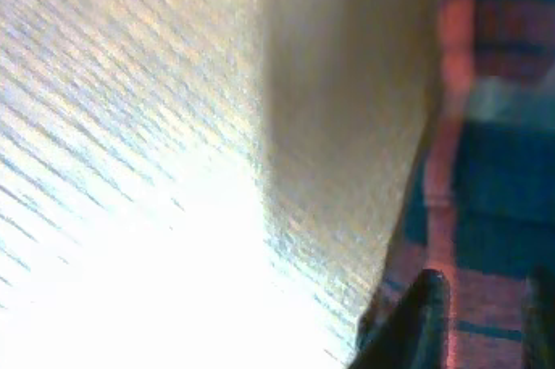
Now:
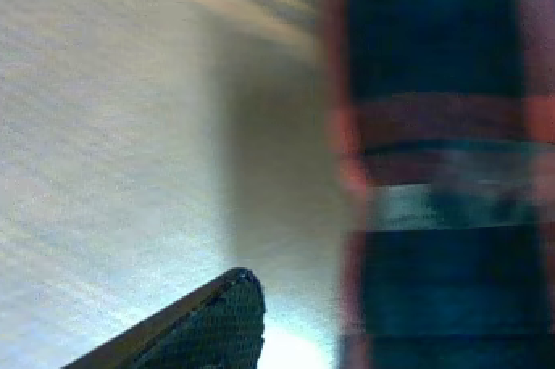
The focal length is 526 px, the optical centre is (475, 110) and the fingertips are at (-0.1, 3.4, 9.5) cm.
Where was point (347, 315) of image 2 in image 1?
[436, 187]
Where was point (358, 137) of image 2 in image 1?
[472, 29]
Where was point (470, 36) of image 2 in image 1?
out of view
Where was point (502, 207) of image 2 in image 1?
out of view
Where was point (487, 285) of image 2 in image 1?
out of view
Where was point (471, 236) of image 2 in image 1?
out of view
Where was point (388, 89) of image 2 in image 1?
out of view
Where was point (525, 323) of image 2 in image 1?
out of view
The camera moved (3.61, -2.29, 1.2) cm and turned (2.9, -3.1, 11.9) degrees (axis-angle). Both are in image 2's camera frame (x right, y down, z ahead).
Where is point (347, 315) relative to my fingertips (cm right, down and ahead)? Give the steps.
Match in image 1: (436, 187)
Lens distortion: small
With the camera's turn undone = (436, 187) rotated by (-2.9, 3.1, -11.9) degrees = (484, 218)
Shift in x = 484 - 347 = 137 px
Pixels from centre = 484 - 475 = 9 px
Depth = (focal length * move right - pixels from centre * move ahead) / shift = (526 * 3.61 - 9 * 1.2) / 137 = (1898.86 - 10.8) / 137 = 1888.06 / 137 = 13.8 cm
Right of the camera = (x - centre x) * depth / focal length = (347 - 475) * 13.8 / 526 = -3.4 cm
Down from the camera = (y - centre y) * depth / focal length = (315 - 110) * 13.8 / 526 = 5.4 cm
From the fingertips = (right, down, depth) - fingertips = (-3.4, 5.4, 13.8) - (-0.1, 3.4, 9.5) = (-3.3, 2.0, 4.3) cm
Between the fingers? no
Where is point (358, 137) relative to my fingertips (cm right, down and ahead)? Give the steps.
Match in image 1: (472, 29)
Lens distortion: small
With the camera's turn undone = (472, 29) rotated by (-2.9, 3.1, -11.9) degrees = (486, 55)
Shift in x = 486 - 358 = 128 px
Pixels from centre = 486 - 475 = 11 px
Depth = (focal length * move right - pixels from centre * move ahead) / shift = (526 * 3.61 - 11 * 1.2) / 128 = (1898.86 - 13.2) / 128 = 1885.66 / 128 = 14.7 cm
Right of the camera = (x - centre x) * depth / focal length = (358 - 475) * 14.7 / 526 = -3.3 cm
Down from the camera = (y - centre y) * depth / focal length = (137 - 110) * 14.7 / 526 = 0.8 cm
From the fingertips = (right, down, depth) - fingertips = (-3.3, 0.8, 14.7) - (-0.1, 3.4, 9.5) = (-3.2, -2.6, 5.2) cm
Between the fingers? no
